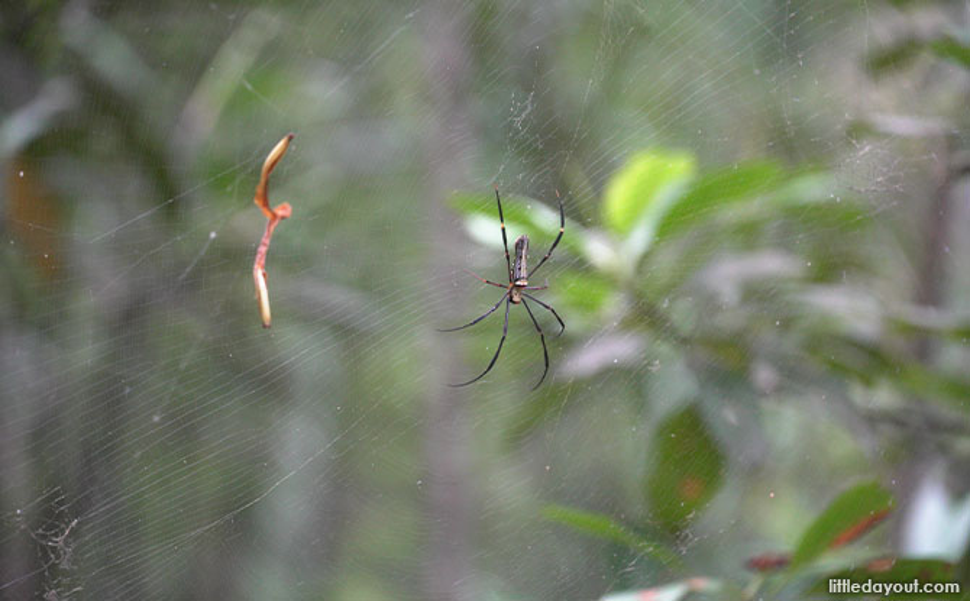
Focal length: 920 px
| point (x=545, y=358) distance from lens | 61.8 cm |
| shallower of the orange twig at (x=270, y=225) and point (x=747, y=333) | The orange twig at (x=270, y=225) |
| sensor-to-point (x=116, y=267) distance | 59.6 cm |
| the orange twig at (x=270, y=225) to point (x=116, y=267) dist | 20.6 cm |
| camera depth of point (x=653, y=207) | 56.3 cm |
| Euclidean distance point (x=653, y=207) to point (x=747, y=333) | 11.4 cm |
